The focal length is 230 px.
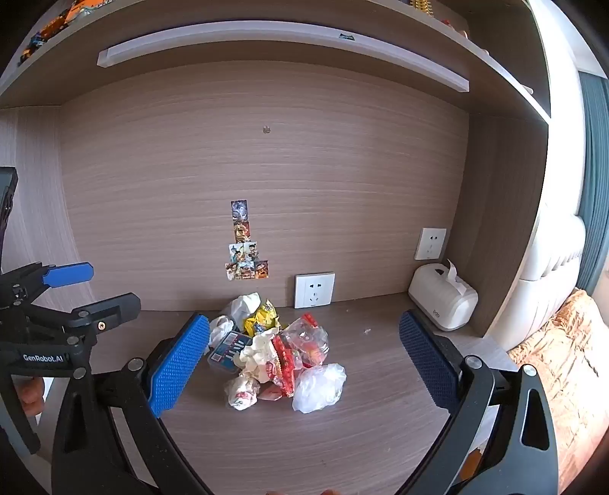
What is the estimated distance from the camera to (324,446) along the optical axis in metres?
0.24

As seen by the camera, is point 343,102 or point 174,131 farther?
point 343,102

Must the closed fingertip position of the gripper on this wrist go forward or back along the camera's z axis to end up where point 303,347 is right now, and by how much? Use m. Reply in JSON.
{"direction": "forward", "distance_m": 0.175}

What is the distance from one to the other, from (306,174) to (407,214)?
0.25 metres

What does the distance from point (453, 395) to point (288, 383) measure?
0.778 ft

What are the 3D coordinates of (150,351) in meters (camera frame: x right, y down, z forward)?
(-0.296, 0.196, 0.348)

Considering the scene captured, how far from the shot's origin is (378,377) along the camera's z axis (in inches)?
13.77

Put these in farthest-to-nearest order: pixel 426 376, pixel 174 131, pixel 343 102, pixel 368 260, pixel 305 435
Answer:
pixel 368 260 > pixel 343 102 > pixel 174 131 > pixel 305 435 > pixel 426 376

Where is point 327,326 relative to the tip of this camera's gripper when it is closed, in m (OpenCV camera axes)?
(0.049, 0.125, 0.340)

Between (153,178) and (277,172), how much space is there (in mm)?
223

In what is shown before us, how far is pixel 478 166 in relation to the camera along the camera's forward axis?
0.41 m

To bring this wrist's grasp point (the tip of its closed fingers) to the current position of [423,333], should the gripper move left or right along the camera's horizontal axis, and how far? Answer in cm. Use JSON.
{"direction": "right", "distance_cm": 4.7}

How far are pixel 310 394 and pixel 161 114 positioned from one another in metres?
0.49

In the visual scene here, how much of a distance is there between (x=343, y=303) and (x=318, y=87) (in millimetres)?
461

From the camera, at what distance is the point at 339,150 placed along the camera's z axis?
1.279 ft

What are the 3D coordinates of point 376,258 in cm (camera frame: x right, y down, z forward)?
(16.4, 2.1, 51.3)

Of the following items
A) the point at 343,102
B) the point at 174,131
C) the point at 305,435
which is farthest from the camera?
the point at 343,102

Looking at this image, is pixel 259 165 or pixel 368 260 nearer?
pixel 259 165

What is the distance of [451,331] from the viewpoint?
43.9 centimetres

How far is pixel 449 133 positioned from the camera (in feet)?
1.35

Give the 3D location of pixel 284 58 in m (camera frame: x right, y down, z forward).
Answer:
(-0.032, -0.306, 0.282)

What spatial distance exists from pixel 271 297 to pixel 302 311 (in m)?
0.08

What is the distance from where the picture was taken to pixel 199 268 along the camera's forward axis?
43.2 centimetres

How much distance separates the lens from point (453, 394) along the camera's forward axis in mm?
51

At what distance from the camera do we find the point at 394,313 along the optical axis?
506 mm

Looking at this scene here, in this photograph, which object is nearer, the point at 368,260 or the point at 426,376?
the point at 426,376

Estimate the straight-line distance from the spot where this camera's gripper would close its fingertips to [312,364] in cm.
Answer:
22.0
